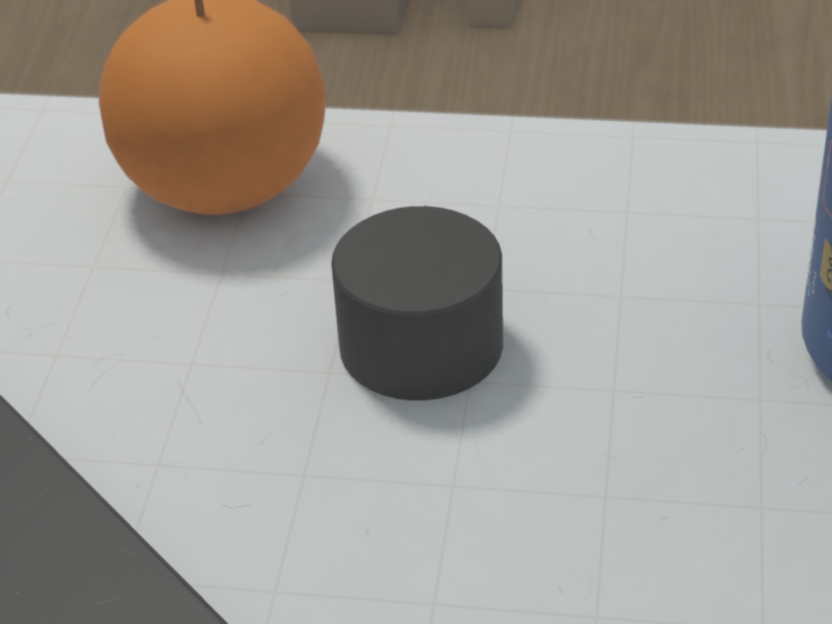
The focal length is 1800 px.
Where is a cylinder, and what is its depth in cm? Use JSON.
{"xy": [418, 302], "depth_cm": 46.1}
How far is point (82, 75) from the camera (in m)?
2.010
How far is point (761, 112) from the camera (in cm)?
190.4
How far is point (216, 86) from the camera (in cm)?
50.2
